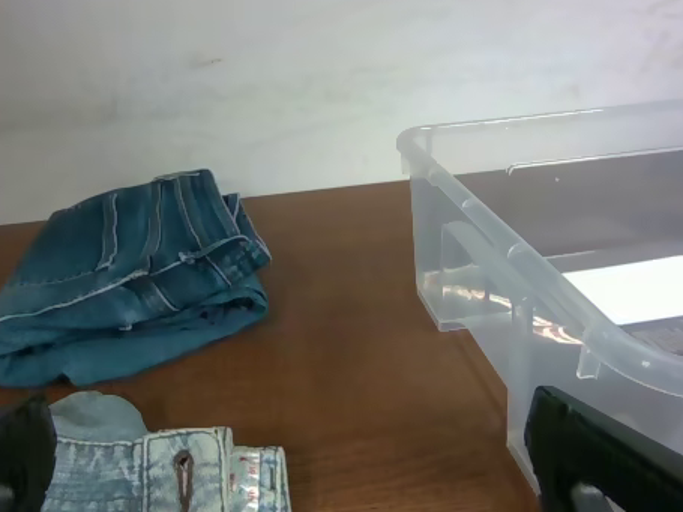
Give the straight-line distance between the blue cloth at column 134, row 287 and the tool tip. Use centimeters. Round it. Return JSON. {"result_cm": 30}
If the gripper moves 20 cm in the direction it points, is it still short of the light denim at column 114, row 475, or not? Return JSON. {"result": false}
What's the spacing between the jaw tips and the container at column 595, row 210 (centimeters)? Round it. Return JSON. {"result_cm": 43}
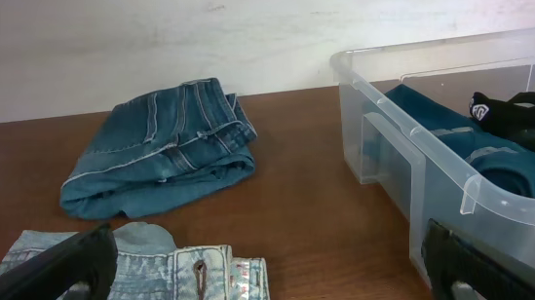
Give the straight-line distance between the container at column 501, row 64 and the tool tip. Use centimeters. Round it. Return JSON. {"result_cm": 45}
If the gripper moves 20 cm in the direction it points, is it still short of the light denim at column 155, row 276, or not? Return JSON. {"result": false}
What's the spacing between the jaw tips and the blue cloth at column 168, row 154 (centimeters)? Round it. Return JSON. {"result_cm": 30}
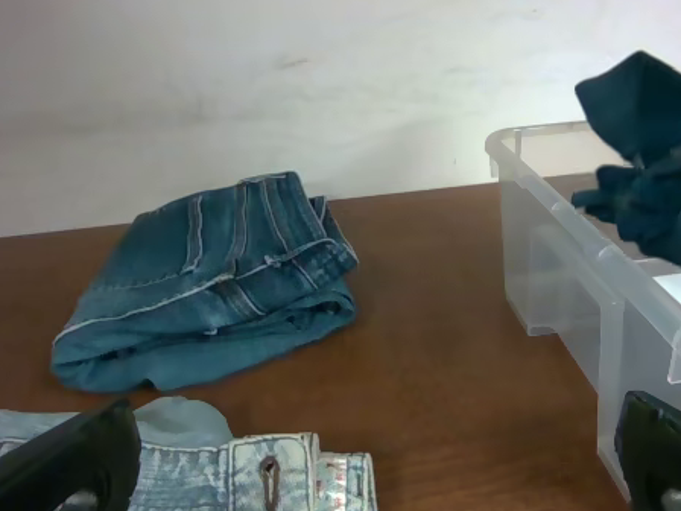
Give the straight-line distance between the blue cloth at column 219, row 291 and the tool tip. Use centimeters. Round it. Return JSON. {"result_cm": 30}
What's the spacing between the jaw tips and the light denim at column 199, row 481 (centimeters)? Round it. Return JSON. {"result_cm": 19}
